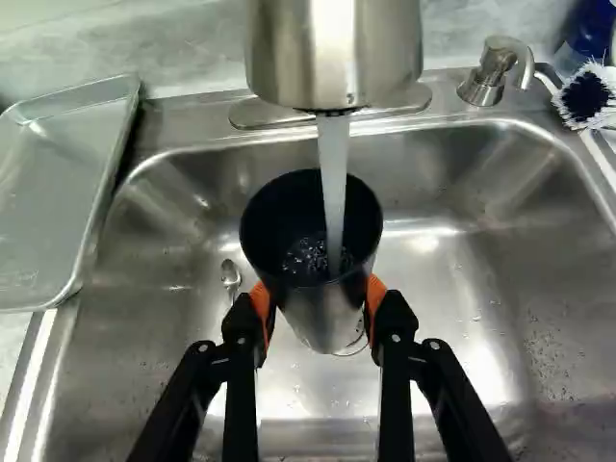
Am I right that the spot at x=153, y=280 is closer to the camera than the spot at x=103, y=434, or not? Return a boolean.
False
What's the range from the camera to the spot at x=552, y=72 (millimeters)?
303
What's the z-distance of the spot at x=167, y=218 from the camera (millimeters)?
335
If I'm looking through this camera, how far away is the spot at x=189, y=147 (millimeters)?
297
